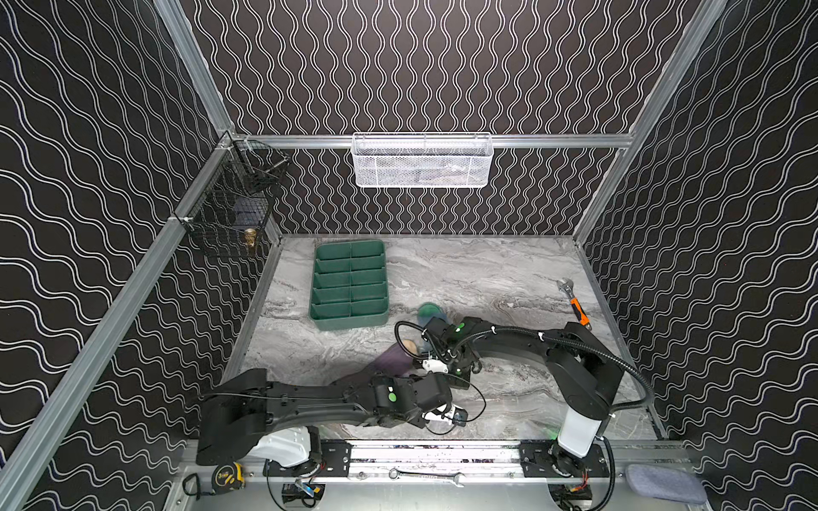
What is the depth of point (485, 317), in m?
1.009
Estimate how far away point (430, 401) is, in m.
0.597
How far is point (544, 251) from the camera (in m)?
1.192
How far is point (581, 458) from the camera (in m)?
0.631
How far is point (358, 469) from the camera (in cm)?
74.7
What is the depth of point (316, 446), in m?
0.663
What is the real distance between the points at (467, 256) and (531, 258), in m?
0.235
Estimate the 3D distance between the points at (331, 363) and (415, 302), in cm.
32.2
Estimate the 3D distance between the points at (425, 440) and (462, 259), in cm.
61.2
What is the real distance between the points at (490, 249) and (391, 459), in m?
0.766
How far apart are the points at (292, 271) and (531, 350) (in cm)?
88.2
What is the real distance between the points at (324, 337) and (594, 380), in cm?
72.1
